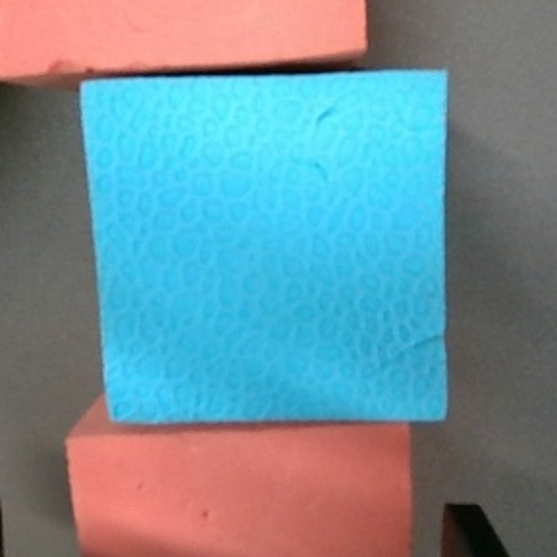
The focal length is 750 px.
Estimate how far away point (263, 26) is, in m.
0.120
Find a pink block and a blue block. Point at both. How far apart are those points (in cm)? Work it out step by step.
Pink block: at (245, 548), depth ~ 13.5 cm
Blue block: at (270, 207), depth ~ 12.4 cm
Gap in the image plane ~ 6.1 cm
Depth gap = 13.5 - 12.4 = 1.1 cm
Distance = sqrt(gap in the image plane**2 + depth gap**2) = sqrt(6.1**2 + 1.1**2) = 6.2 cm
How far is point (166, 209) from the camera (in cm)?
12.5
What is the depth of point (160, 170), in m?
0.124
